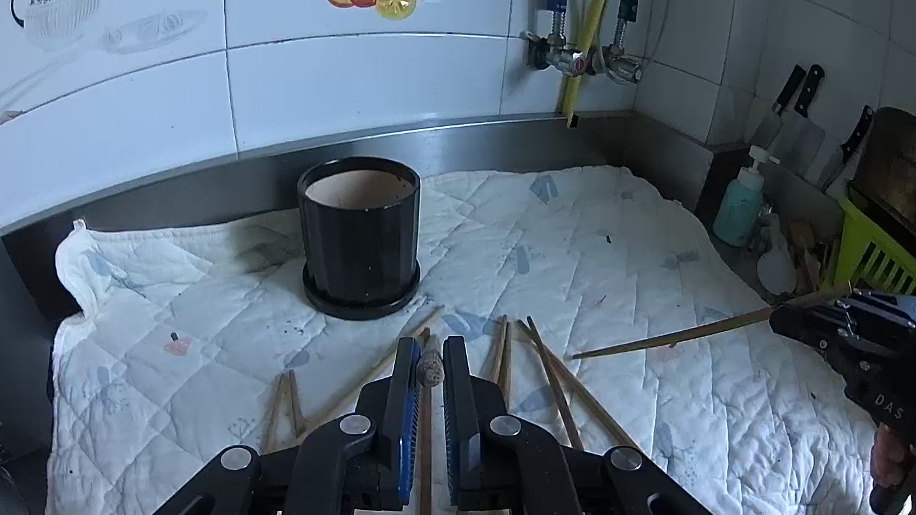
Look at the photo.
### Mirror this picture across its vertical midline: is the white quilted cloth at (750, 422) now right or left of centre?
left

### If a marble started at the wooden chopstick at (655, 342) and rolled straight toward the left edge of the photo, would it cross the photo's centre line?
yes

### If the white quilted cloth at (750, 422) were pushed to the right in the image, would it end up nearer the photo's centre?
no

